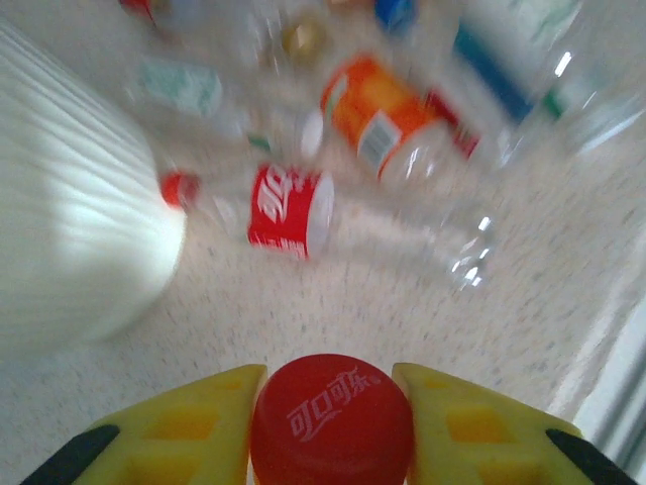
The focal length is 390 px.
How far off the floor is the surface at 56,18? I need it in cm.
0.0
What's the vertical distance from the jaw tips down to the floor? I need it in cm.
20.8
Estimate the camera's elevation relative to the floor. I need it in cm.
30.3
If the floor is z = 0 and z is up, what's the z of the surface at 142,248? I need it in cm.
5.7
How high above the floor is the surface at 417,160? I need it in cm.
4.6
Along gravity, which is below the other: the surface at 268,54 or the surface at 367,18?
surface at 367,18
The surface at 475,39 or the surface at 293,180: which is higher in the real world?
surface at 293,180
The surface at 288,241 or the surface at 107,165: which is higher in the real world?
surface at 107,165
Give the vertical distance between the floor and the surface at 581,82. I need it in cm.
3.7
